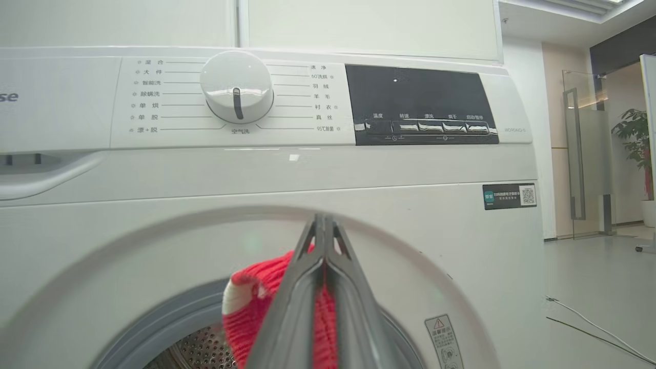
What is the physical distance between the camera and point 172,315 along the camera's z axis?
187 mm

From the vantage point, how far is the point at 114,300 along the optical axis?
178 mm

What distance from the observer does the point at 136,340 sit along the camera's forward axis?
0.592 ft

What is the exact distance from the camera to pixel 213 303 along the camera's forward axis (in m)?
0.191

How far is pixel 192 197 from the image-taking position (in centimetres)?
18.6

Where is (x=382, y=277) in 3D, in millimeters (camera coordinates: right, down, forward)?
(46, 65, 210)

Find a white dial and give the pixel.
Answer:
(236, 87)

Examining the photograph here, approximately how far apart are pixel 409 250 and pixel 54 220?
0.872ft

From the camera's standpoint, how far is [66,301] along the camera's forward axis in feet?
0.561

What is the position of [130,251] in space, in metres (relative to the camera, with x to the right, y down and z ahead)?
(-0.142, 0.037, 0.178)

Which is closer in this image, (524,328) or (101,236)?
(101,236)

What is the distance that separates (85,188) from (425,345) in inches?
11.71

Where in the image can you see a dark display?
[420, 103]

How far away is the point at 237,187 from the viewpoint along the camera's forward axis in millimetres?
192

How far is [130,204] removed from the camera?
178 millimetres

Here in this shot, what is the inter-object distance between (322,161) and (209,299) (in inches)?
5.48

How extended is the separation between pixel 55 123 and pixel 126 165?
0.065 m
